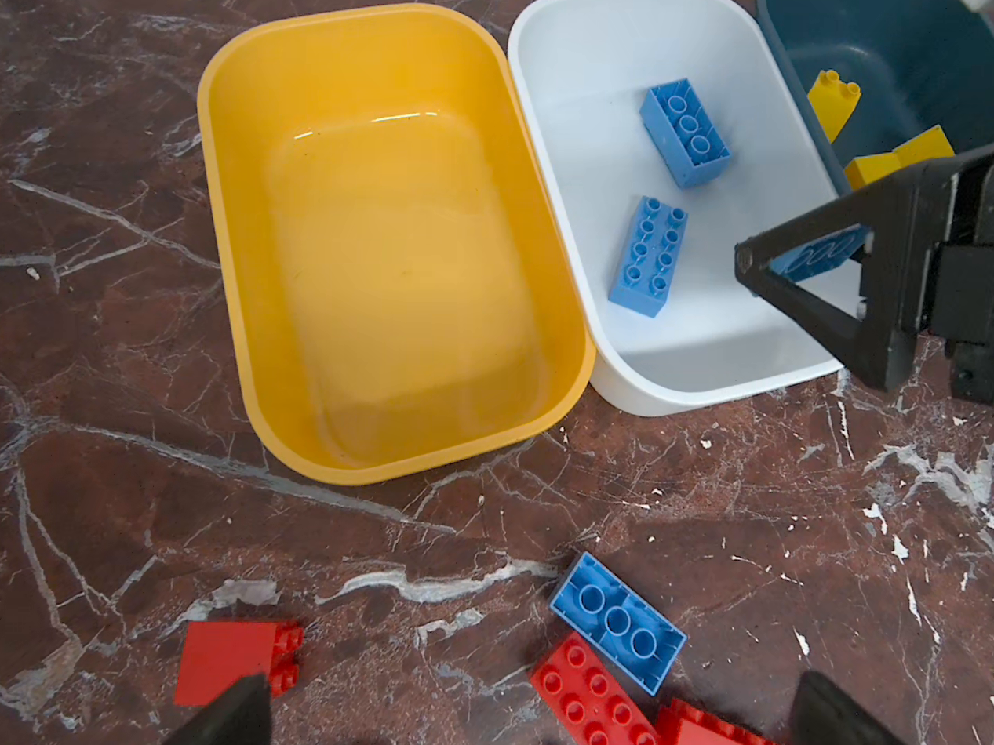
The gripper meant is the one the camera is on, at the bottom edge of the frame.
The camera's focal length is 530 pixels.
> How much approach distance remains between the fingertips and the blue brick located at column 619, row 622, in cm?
13.2 cm
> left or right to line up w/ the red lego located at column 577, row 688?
right
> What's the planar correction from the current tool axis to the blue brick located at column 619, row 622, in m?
right 0.048 m / down 0.125 m
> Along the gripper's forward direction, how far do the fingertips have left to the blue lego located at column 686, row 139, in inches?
12.8 in
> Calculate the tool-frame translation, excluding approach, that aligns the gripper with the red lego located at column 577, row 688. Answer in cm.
right 2.5 cm / down 14.2 cm
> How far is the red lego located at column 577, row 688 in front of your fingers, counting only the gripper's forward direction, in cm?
11.1 cm
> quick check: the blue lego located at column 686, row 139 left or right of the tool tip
right
